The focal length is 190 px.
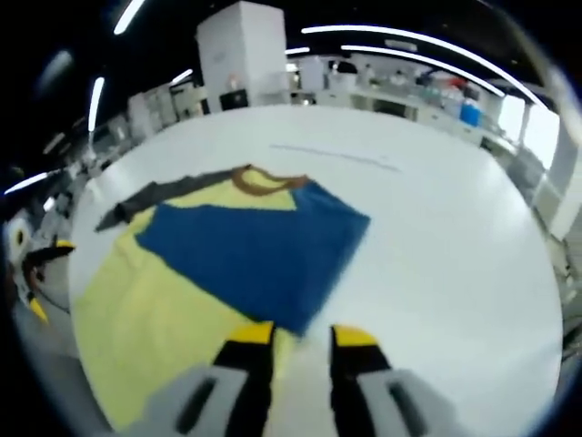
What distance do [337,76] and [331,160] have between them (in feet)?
7.242

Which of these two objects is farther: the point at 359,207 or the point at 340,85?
the point at 340,85

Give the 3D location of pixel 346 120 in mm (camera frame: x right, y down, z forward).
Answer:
(173, -410, 571)

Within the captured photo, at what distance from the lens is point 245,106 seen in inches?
83.06

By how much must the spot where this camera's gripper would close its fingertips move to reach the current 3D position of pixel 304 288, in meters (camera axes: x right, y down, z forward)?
(-0.006, -0.012, 0.029)

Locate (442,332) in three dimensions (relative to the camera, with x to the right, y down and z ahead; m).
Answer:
(0.126, 0.084, 0.116)

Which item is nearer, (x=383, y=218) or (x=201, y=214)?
(x=383, y=218)

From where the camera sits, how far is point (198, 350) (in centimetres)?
12.4

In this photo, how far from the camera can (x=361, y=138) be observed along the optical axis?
424 millimetres

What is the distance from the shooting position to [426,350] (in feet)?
0.361

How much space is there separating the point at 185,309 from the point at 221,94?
115.31 inches

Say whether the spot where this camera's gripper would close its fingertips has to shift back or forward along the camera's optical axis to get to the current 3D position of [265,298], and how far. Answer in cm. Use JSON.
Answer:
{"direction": "forward", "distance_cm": 2.5}

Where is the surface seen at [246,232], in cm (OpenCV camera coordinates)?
(-5.7, -0.4, 21.0)

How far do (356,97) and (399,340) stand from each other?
8.595 ft

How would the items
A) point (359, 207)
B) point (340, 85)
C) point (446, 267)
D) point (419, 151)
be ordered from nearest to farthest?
1. point (446, 267)
2. point (359, 207)
3. point (419, 151)
4. point (340, 85)

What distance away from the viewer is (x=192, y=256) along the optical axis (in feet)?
0.628

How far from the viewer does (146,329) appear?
0.433 feet

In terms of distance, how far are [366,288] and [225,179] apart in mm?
277

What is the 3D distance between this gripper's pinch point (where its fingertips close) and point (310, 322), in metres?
0.016

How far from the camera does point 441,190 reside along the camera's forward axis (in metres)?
0.257

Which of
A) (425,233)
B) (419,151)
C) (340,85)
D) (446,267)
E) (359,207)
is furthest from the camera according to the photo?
(340,85)

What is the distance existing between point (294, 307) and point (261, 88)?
9.732 ft

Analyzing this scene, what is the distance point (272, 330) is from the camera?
90 millimetres

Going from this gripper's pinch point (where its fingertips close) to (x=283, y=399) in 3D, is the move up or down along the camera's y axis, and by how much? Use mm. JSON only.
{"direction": "down", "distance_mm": 59}

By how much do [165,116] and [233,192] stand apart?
21.712 ft

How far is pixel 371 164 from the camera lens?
320mm

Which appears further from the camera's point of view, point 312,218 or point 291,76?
point 291,76
